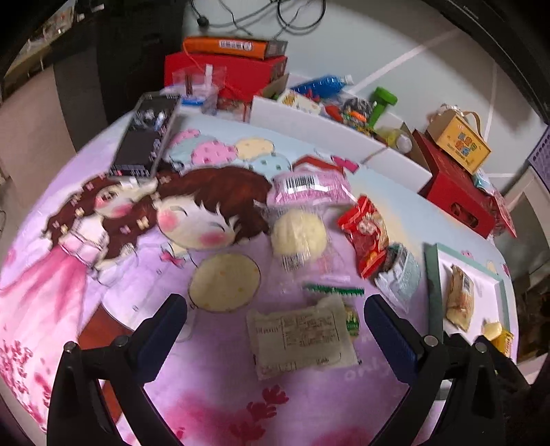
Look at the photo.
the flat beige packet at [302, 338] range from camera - 0.149 m
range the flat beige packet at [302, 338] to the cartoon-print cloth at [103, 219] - 0.243 m
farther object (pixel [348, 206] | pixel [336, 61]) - pixel [336, 61]
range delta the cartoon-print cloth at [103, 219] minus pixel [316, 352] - 0.044 m
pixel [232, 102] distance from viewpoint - 0.465 m
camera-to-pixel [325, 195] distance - 0.226 m
